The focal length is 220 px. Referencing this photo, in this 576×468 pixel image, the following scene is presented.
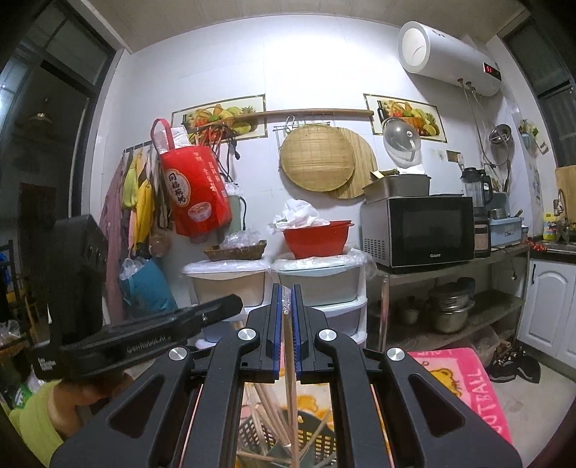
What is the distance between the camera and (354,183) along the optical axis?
1074 millimetres

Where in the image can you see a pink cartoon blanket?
[464, 378]

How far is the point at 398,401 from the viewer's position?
4.6 centimetres

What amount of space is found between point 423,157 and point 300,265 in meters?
1.04

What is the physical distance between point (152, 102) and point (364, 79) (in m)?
1.41

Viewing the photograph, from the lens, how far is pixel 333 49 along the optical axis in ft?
3.53

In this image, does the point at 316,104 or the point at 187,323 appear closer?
the point at 187,323

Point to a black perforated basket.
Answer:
(320, 439)

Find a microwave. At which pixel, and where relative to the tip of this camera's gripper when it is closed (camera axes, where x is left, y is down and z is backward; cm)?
(421, 230), offset (-50.6, -5.9, -58.5)

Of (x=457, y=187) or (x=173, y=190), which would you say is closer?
(x=173, y=190)

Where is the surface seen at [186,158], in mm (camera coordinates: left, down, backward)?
(413, -324, -811)

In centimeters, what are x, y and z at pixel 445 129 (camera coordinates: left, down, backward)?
(-109.7, -73.5, -108.5)

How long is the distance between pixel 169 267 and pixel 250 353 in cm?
119.9

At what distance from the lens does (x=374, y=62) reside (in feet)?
3.52

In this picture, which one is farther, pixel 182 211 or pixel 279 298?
pixel 182 211

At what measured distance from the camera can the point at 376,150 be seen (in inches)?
43.15

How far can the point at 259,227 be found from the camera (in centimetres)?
110.5

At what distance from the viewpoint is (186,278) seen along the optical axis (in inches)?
33.82

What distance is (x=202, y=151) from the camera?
0.91 m

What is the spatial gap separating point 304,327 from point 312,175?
1038mm
